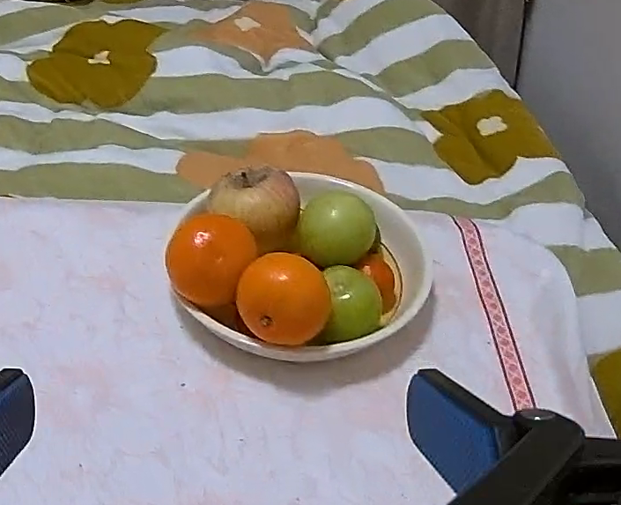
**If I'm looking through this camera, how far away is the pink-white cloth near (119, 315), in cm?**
47.0 centimeters

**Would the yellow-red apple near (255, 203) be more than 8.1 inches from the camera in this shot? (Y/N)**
Y

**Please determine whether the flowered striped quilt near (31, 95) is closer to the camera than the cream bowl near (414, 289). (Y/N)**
N

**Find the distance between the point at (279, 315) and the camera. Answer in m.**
0.398 meters

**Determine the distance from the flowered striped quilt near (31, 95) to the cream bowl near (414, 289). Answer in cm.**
85.4 centimeters

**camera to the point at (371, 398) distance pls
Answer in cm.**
43.7 centimeters

